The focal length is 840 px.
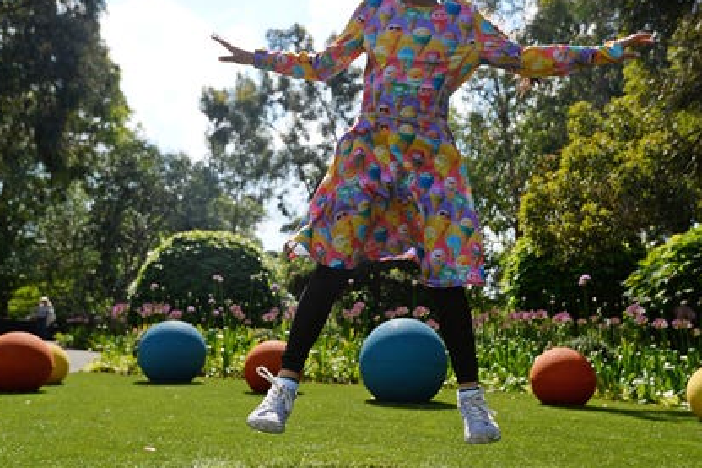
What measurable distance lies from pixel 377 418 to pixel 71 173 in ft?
68.6

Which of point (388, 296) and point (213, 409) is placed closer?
point (213, 409)

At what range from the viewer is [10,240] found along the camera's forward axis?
35.8 meters

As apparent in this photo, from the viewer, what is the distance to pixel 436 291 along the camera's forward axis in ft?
11.1

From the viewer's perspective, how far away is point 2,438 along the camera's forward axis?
5267 millimetres

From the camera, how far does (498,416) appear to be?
730 cm

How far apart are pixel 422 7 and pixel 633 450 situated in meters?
3.36

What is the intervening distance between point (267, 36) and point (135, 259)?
1340cm

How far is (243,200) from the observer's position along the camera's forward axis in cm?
4971

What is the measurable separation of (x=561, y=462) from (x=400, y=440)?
3.77 ft

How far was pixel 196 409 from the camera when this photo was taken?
737cm

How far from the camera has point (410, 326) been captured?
28.0 ft

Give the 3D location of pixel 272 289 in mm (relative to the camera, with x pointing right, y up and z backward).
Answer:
(-1498, -1071, -16309)

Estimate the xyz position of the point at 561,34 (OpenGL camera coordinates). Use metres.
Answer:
(6.86, 6.50, -27.05)

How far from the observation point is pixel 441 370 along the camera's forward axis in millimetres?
8591

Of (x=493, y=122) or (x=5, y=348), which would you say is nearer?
(x=5, y=348)

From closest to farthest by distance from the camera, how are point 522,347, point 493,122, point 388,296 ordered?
point 522,347 → point 388,296 → point 493,122

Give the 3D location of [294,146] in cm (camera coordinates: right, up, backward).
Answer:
(-244, 383, -3696)

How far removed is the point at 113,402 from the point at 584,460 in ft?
15.2

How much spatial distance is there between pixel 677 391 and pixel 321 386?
4.28m

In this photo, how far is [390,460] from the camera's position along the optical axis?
453 cm

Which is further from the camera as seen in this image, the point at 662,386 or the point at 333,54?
the point at 662,386

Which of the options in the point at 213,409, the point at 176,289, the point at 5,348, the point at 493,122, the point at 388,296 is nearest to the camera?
the point at 213,409
